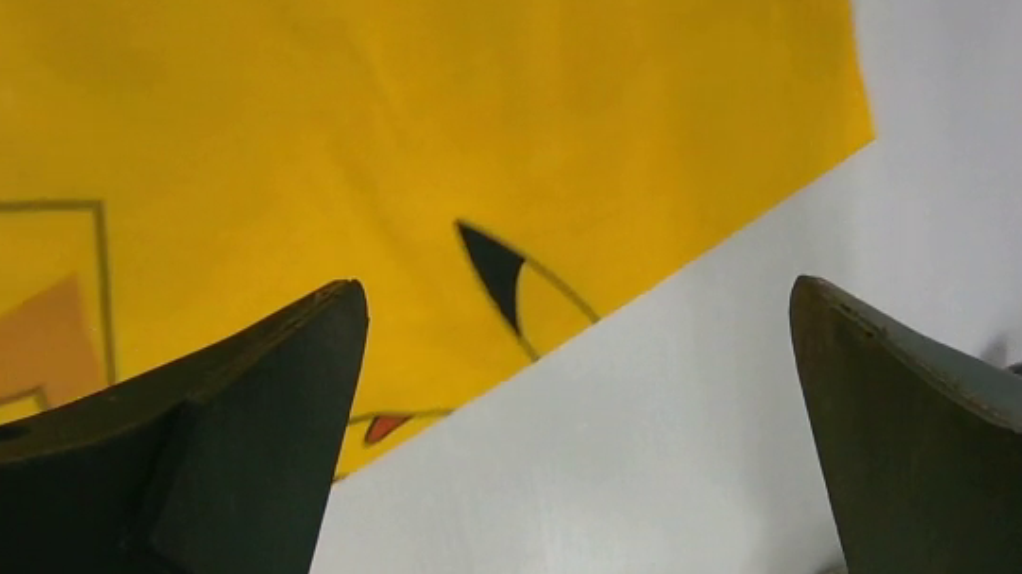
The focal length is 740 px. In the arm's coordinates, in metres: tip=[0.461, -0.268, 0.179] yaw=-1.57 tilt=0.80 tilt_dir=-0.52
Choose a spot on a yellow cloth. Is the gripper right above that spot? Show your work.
Yellow cloth: pixel (403, 19)
Where the gripper would land: (400, 180)
Gap right in the picture ≈ 0.003 m
Gap up in the picture ≈ 0.060 m
Picture right, in the arm's axes = (cos(yaw), sin(yaw)) = (cos(-1.57), sin(-1.57)) = (0.001, -1.000)
Picture up, in the arm's axes = (-sin(yaw), cos(yaw)) = (1.000, 0.001)
Move = gap right × picture right + gap up × picture up = 0.003 × (0.001, -1.000) + 0.060 × (1.000, 0.001) = (0.060, -0.003) m
Target = tip + move = (0.461, -0.268) + (0.060, -0.003) = (0.521, -0.271) m
Length of the move = √(0.060² + (-0.003)²) = 0.060 m
Lined up (within 0.02 m)? 0.060 ≥ 0.02, so no
